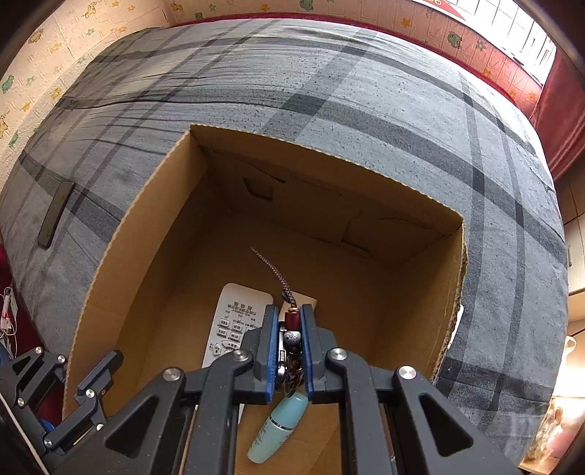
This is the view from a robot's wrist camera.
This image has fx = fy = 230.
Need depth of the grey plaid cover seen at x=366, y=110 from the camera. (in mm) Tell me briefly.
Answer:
Roughly 292 millimetres from the viewpoint.
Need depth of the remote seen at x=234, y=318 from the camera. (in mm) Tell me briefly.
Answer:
Roughly 184 millimetres from the viewpoint.
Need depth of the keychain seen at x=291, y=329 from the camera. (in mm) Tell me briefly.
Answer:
Roughly 107 millimetres from the viewpoint.
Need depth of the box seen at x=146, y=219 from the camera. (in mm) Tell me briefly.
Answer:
Roughly 138 millimetres from the viewpoint.
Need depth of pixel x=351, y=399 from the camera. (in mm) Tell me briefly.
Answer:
Roughly 56 millimetres from the viewpoint.
